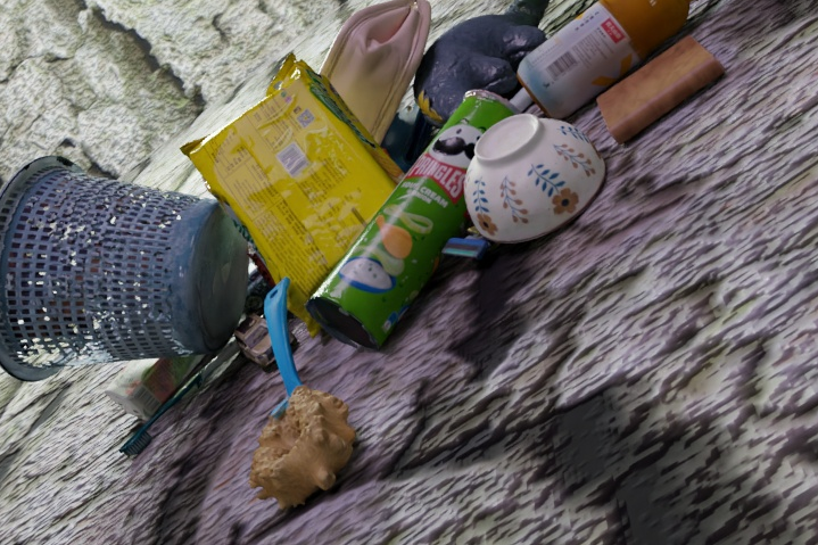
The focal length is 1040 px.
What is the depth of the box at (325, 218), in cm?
104.2
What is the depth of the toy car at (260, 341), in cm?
97.3
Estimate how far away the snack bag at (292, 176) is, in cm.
96.5
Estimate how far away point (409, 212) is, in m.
0.829
